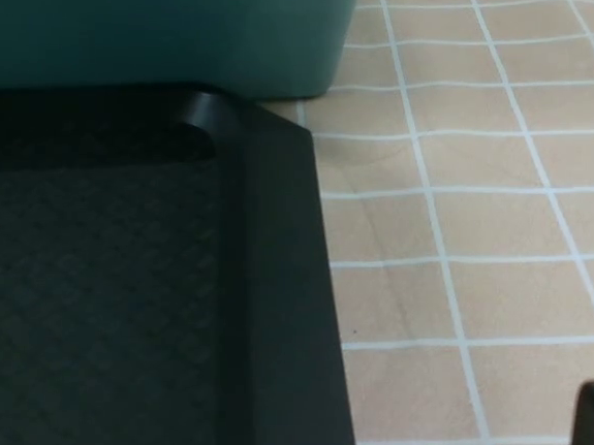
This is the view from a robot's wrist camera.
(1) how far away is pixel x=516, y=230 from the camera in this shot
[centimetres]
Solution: 36.3 centimetres
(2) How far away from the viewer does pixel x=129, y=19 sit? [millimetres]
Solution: 382 millimetres
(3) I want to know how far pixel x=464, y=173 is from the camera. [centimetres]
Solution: 39.1 centimetres
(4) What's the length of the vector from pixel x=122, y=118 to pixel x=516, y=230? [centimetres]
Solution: 17.1 centimetres
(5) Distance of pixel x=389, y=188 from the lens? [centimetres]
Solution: 38.3 centimetres
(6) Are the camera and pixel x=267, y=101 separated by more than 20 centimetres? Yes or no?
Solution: Yes
